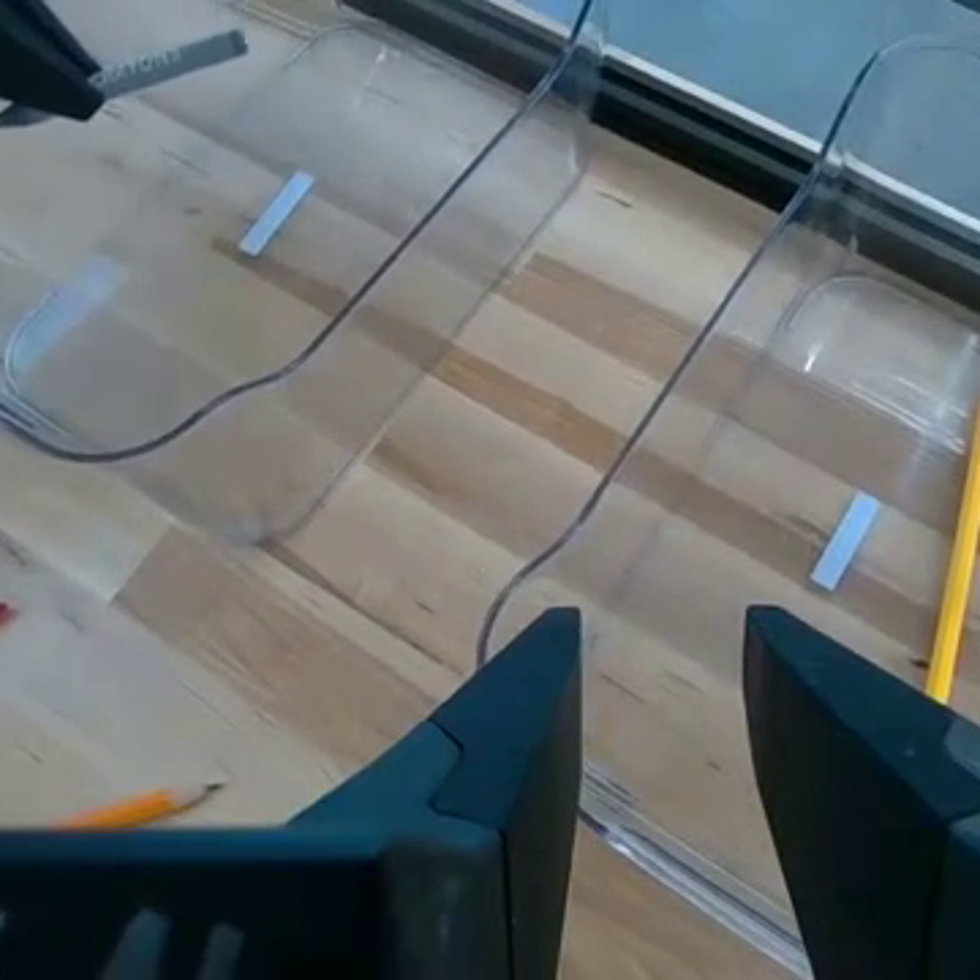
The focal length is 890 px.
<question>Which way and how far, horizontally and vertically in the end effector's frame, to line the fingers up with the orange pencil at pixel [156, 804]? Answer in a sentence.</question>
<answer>The in-plane displacement from the gripper axis to the orange pencil at pixel [156, 804] amounts to 6.0 in left and 5.5 in down.</answer>
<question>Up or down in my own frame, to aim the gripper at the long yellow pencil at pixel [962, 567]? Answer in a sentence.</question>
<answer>In the gripper frame, the vertical direction toward the long yellow pencil at pixel [962, 567] is down.</answer>
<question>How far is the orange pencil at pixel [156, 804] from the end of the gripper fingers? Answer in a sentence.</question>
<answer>Measured from the fingertips, the orange pencil at pixel [156, 804] is 9.8 in away.</answer>
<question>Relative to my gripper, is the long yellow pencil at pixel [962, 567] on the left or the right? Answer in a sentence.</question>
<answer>With the gripper as reference, the long yellow pencil at pixel [962, 567] sits to the right.</answer>
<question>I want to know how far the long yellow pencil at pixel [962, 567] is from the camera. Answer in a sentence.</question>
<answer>The estimated depth of the long yellow pencil at pixel [962, 567] from the camera is 12.6 in.</answer>
